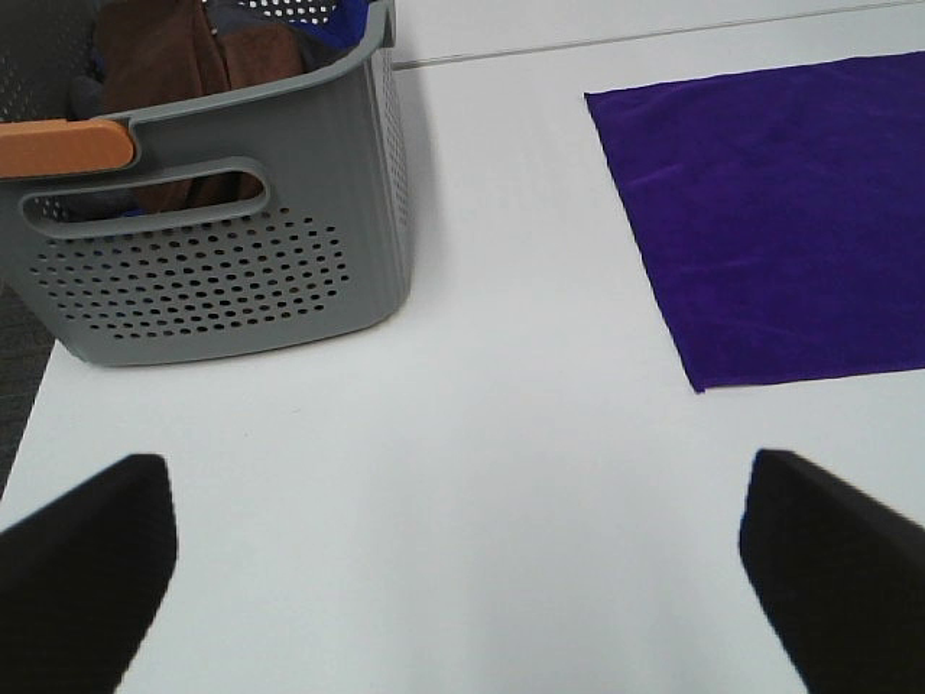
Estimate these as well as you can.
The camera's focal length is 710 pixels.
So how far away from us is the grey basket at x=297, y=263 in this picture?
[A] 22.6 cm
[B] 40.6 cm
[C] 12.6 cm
[B]

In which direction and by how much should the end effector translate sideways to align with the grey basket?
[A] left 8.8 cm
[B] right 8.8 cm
[A]

